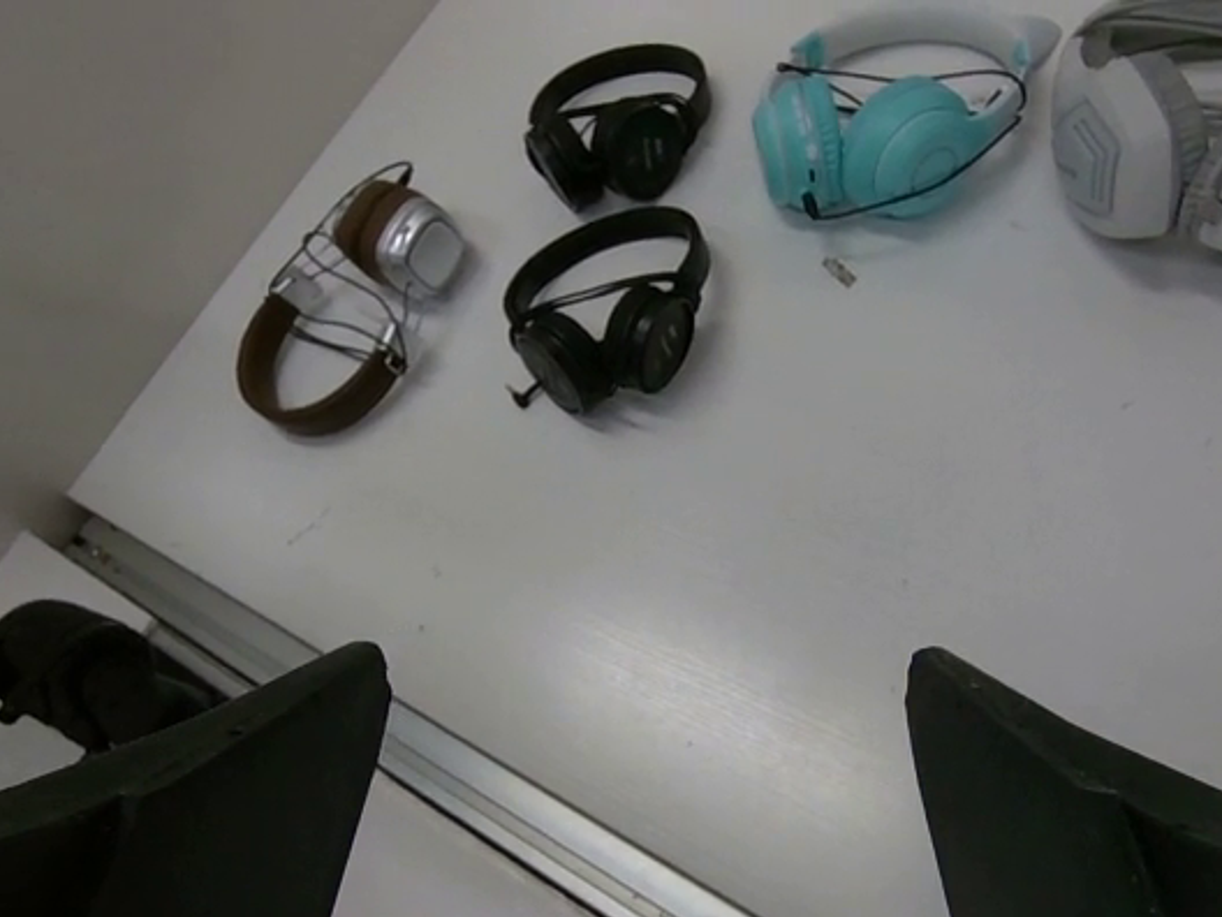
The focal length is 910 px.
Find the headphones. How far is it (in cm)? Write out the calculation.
Pixel: (644, 133)
Opposite edges: (527, 138), (708, 114)
Apparent span = √((708 - 527)² + (138 - 114)²) = 183 px
Real span ≈ 13.8 cm
Depth = focal length × real span / apparent span = 910 × 13.8 / 183 = 68.6 cm
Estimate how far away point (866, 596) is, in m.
0.512
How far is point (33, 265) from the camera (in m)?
0.689
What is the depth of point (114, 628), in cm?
51.2
